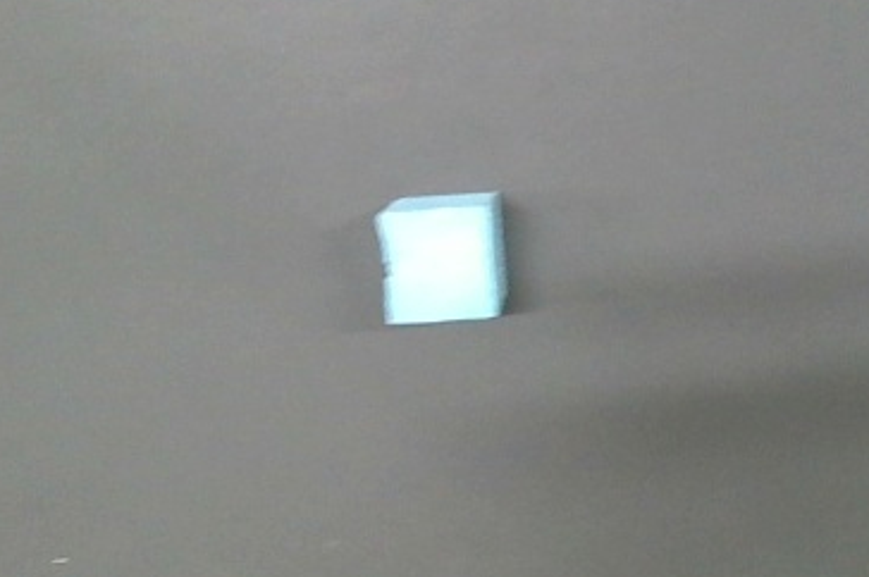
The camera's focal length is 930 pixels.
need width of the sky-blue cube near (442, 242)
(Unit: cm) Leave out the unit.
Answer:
6.5
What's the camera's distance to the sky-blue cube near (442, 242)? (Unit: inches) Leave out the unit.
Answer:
19.5
